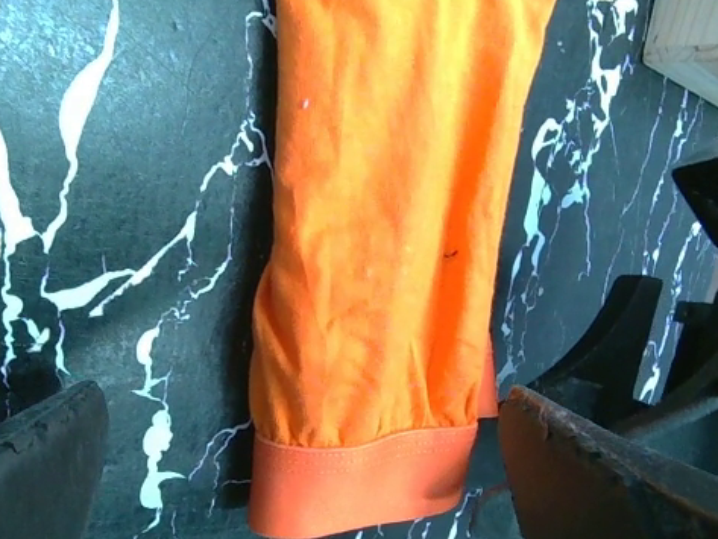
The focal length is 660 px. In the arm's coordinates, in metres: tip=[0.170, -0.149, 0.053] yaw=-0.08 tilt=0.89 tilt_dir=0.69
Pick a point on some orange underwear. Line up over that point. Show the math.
Orange underwear: pixel (393, 208)
Spot straight below the gripper: (198, 350)
Gap right in the picture ≈ 0.052 m
Gap up in the picture ≈ 0.036 m
Picture right, in the arm's axes = (cos(yaw), sin(yaw)) = (cos(-0.08), sin(-0.08)) = (0.997, -0.080)
Picture up, in the arm's axes = (-sin(yaw), cos(yaw)) = (0.080, 0.997)
Move = gap right × picture right + gap up × picture up = 0.052 × (0.997, -0.080) + 0.036 × (0.080, 0.997) = (0.055, 0.032) m
Target = tip + move = (0.170, -0.149) + (0.055, 0.032) = (0.225, -0.117) m
Distance to move = √(0.055² + 0.032²) = 0.064 m
Lined up to begin with (within 0.02 m)? 0.064 ≥ 0.02, so no
